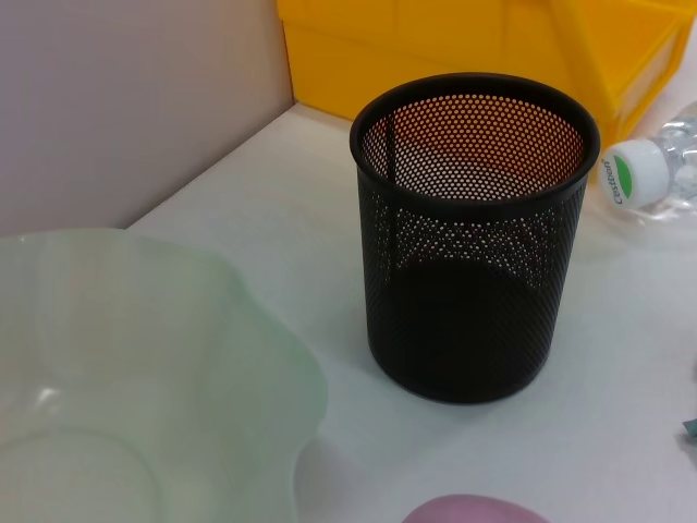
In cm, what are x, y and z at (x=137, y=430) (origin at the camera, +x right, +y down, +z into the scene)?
(-8.4, 6.9, 27.5)

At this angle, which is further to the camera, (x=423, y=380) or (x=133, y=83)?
(x=133, y=83)

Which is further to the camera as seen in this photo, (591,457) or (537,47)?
(537,47)

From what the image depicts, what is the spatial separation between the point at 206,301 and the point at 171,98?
151 millimetres

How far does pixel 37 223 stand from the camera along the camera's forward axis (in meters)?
0.328

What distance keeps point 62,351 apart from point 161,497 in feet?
0.270

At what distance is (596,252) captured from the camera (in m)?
0.327

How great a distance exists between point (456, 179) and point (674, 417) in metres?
0.126

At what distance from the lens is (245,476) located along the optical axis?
248mm

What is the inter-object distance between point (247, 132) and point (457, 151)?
195mm

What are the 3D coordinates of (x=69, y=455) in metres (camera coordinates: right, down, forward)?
(-0.109, 0.077, 0.269)

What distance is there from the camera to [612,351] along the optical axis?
0.932 ft

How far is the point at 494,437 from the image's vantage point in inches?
10.18

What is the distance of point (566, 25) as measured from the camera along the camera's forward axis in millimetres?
292

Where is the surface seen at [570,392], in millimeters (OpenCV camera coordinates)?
(93, 52, 271)

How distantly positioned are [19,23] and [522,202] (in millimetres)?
233

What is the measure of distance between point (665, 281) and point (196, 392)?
0.218 meters

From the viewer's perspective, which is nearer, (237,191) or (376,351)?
(376,351)

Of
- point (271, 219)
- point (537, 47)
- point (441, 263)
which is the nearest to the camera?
point (441, 263)

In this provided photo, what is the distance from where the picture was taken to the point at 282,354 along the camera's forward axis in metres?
0.243

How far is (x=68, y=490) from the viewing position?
0.258 meters

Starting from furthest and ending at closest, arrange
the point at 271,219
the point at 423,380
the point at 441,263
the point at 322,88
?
the point at 322,88
the point at 271,219
the point at 423,380
the point at 441,263

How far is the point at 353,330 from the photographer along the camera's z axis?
304 millimetres
